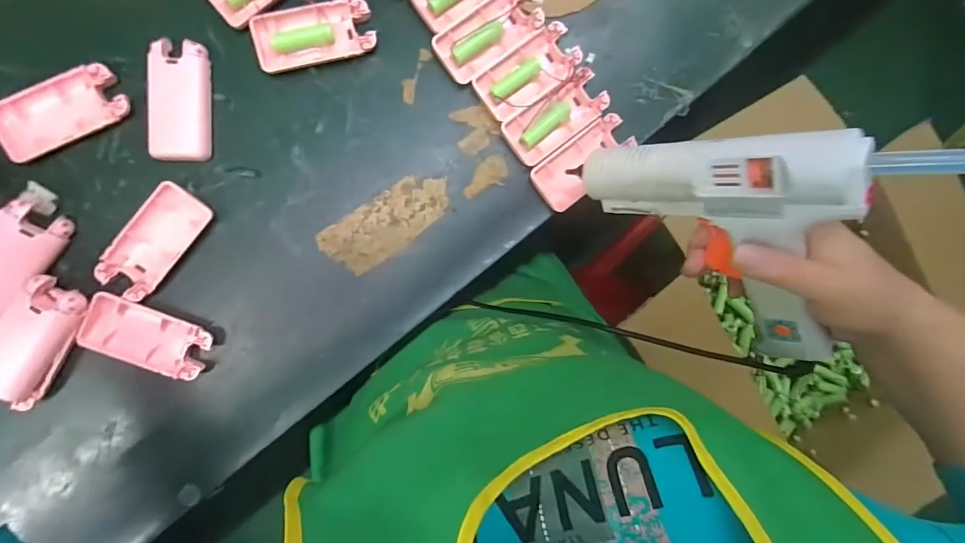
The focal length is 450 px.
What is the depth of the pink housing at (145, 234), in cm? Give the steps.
Opposite edges: (182, 187), (103, 285)
Physical size ≈ 10.2 cm
Size in pixels = √((182 − 103)² + (285 − 187)²) = 126 px
Distance from the camera = focal length × physical size / size in pixels = 450 × 10.2 / 126 = 36.4 cm
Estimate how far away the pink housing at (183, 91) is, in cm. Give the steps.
Opposite edges: (185, 39), (186, 161)
Physical size ≈ 9.9 cm
Size in pixels = √((186 − 185)² + (161 − 39)²) = 122 px
Distance from the camera = focal length × physical size / size in pixels = 450 × 9.9 / 122 = 36.5 cm
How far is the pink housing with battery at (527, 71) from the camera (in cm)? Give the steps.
Opposite edges: (490, 112), (578, 47)
Physical size ≈ 9.7 cm
Size in pixels = √((578 − 490)² + (112 − 47)²) = 109 px
Distance from the camera = focal length × physical size / size in pixels = 450 × 9.7 / 109 = 40.0 cm
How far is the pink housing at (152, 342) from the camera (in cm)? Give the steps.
Opposite edges: (82, 321), (205, 365)
Physical size ≈ 10.8 cm
Size in pixels = √((205 − 82)² + (365 − 321)²) = 131 px
Distance from the camera = focal length × physical size / size in pixels = 450 × 10.8 / 131 = 37.1 cm
